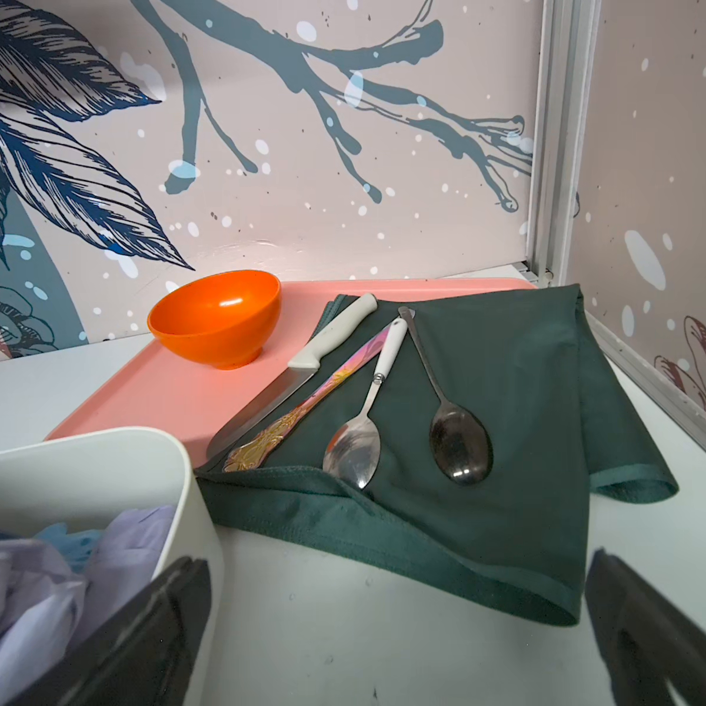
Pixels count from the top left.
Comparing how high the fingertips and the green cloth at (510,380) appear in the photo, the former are lower.
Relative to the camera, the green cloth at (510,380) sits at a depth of 284 millimetres.
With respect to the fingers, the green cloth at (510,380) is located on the right.
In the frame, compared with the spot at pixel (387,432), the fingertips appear lower.
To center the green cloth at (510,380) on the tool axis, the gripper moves 82 millimetres right and 58 millimetres down.
